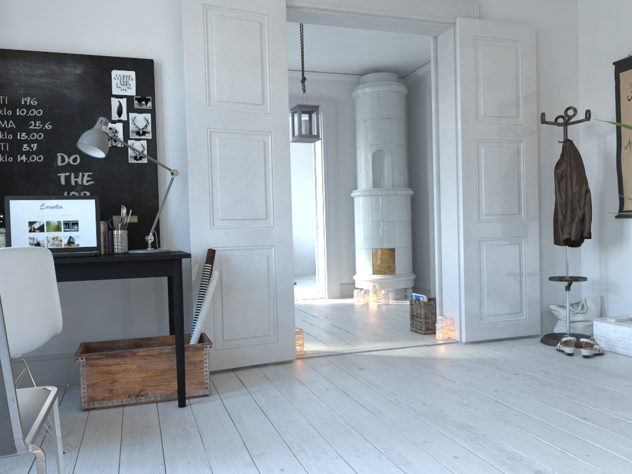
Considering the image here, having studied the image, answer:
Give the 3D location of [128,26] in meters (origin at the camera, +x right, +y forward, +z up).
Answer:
(-1.13, 3.28, 1.32)

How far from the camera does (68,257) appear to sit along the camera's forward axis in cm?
256

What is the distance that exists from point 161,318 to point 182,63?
1.58 meters

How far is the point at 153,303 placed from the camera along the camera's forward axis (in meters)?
3.36

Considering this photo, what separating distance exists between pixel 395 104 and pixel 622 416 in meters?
4.84

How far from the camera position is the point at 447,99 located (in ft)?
13.4

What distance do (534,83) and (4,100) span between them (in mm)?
3559

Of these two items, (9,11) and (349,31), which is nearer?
(9,11)

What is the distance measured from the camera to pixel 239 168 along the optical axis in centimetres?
338

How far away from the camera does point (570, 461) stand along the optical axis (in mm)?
1968

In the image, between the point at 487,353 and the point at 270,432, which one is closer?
the point at 270,432

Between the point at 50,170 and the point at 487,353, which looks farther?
the point at 487,353

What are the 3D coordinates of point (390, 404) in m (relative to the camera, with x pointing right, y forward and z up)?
(0.36, 2.66, -0.77)

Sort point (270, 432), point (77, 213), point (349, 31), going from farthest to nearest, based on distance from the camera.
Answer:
point (349, 31)
point (77, 213)
point (270, 432)

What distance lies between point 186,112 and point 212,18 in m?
0.60

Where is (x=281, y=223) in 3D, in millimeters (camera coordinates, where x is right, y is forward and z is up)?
(-220, 3513, 150)

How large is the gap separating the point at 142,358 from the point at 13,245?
0.86 metres

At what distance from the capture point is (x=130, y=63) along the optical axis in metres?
3.24

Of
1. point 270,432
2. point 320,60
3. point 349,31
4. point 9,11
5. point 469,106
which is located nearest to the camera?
point 270,432

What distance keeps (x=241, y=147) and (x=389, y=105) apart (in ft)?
11.7

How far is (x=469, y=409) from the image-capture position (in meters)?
2.56

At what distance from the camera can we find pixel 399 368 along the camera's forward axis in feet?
10.9

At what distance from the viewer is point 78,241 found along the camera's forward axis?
2.86m
